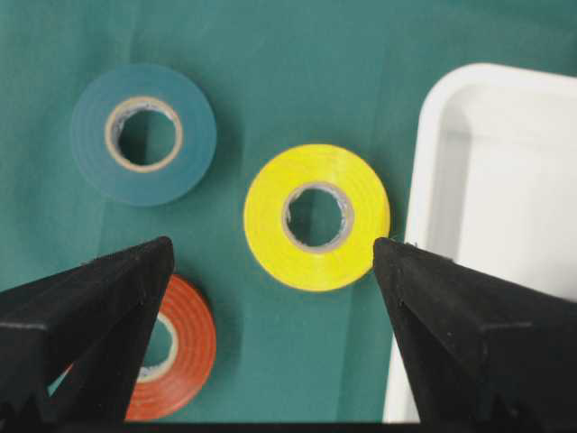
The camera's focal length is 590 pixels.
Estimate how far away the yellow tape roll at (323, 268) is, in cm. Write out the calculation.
Physical size ≈ 7.2 cm
Opposite edges: (282, 281), (349, 151)
Apparent size = √((349 - 282)² + (281 - 151)²) = 146 px
Distance from the camera = focal length × physical size / apparent size = 590 × 7.2 / 146 = 29.1 cm
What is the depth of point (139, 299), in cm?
12.9
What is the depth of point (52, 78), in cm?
28.9
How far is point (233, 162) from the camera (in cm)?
29.9
